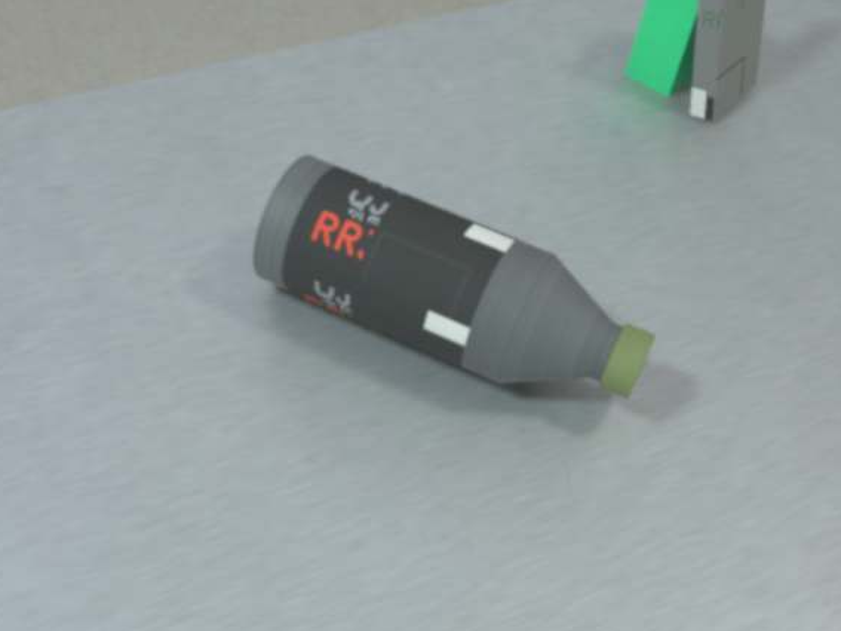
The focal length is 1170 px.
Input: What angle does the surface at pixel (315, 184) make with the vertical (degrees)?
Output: Approx. 84 deg.
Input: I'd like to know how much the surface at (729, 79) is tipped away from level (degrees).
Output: Approx. 75 deg.
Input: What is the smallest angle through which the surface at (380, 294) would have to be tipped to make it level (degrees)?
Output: Approx. 72 deg.
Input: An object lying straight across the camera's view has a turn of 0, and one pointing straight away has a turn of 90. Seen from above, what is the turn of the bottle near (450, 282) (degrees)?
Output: Approx. 25 deg.
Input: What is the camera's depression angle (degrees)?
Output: Approx. 48 deg.
